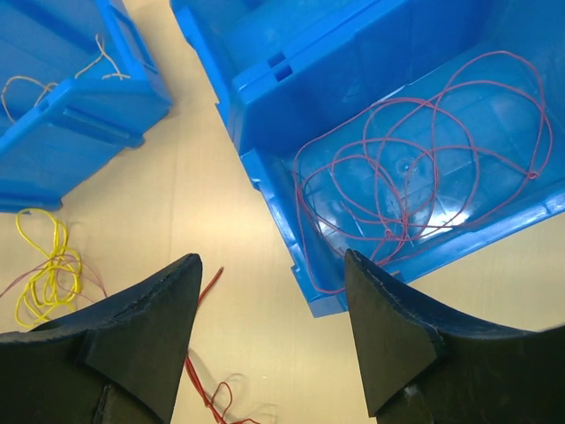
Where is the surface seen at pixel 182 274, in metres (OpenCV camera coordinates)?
(-0.035, 0.021, 0.120)

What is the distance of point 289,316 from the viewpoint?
317 mm

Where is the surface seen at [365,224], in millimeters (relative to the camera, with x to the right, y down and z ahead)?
(69, 9, 298)

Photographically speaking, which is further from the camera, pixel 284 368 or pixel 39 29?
pixel 39 29

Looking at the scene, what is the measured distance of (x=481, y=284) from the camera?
0.270 metres

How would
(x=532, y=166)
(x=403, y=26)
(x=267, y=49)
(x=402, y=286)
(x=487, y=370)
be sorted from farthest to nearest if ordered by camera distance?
(x=267, y=49), (x=532, y=166), (x=403, y=26), (x=402, y=286), (x=487, y=370)

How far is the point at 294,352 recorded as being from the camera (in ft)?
1.024

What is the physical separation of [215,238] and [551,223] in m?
0.283

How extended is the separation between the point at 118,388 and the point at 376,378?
0.221 ft

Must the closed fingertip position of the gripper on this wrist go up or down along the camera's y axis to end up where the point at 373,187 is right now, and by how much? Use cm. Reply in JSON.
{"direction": "up", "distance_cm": 4.2}

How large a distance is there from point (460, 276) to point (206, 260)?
229mm

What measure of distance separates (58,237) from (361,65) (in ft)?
1.248

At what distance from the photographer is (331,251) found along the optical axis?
306 millimetres

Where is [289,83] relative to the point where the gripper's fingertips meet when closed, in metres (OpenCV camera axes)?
(0.008, -0.102, 0.070)

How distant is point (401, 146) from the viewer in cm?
29.3

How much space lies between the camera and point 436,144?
0.935 ft

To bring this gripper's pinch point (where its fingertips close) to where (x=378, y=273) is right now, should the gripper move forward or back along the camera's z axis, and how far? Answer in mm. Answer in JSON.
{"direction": "back", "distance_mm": 36}

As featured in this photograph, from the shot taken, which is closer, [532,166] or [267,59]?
[267,59]

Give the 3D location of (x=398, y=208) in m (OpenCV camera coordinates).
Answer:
(0.095, -0.005, 0.291)

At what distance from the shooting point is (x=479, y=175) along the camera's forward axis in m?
0.273

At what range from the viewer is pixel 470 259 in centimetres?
27.4

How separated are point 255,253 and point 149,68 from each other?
20.8 cm

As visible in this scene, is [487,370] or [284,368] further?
[284,368]

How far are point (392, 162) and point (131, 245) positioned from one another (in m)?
0.281

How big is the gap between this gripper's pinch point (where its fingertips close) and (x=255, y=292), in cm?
18.8

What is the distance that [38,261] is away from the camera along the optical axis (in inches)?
16.49

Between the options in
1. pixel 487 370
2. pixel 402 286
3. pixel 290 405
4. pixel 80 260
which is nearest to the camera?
pixel 487 370
